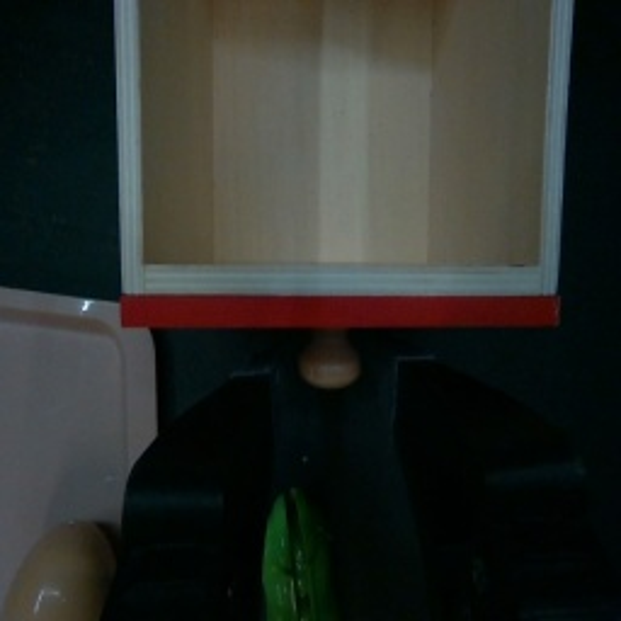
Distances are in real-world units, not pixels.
**Question:** Determine the distance from point column 71, row 137 to point column 277, row 124.
**Answer:** 100 mm

**Question:** Depth estimate for point column 158, row 585, please.
**Answer:** 66 mm

**Question:** Point column 563, row 568 and point column 71, row 137: which one is nearer to the camera?
**Answer:** point column 563, row 568

